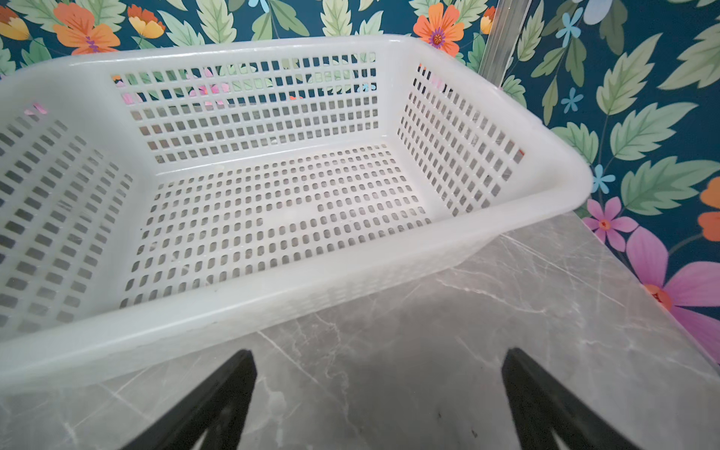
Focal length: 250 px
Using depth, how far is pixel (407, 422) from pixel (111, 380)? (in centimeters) 18.5 centimetres.
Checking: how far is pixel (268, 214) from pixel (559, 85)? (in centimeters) 39.7 centimetres.
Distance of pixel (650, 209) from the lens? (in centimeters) 23.9 centimetres.
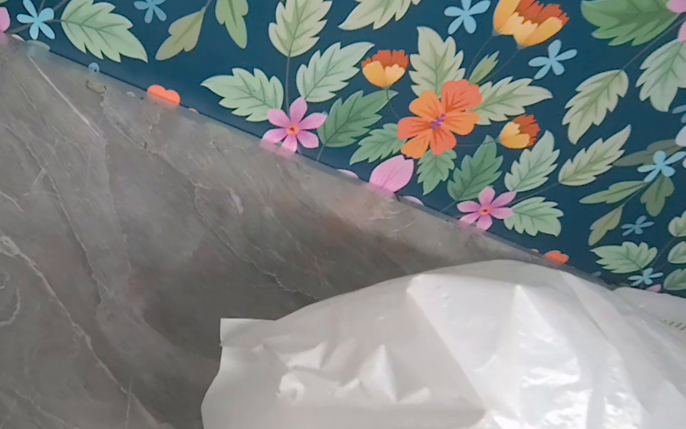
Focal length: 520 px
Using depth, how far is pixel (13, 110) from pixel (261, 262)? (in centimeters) 22.5 centimetres.
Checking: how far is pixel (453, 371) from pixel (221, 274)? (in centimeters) 22.4 centimetres.
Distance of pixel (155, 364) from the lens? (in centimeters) 30.9 centimetres.
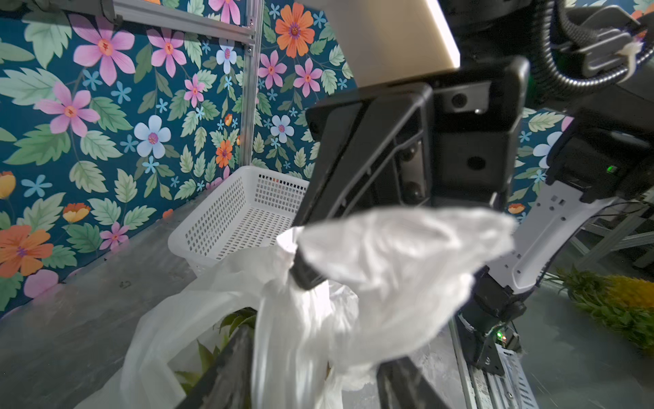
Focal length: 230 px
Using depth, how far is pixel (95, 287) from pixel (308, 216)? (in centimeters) 52.2 centimetres.
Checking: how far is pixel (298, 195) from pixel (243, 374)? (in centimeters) 58.3 centimetres.
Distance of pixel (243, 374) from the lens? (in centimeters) 8.0 centimetres.
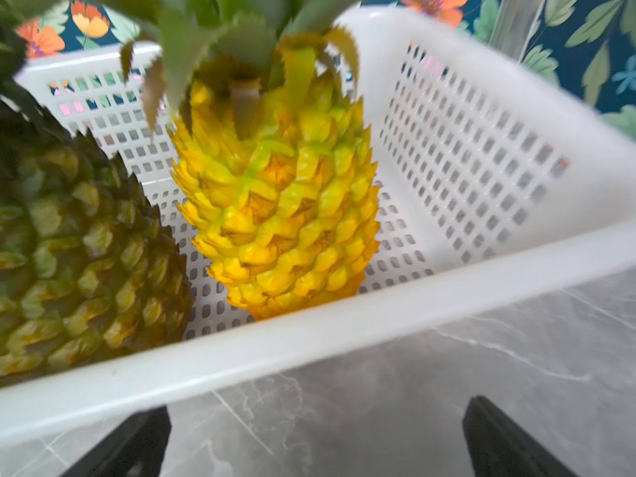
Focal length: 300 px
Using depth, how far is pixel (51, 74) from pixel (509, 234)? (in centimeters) 33.9 centimetres.
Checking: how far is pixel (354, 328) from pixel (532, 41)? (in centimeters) 46.6 centimetres.
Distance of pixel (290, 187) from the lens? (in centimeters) 10.8 centimetres.
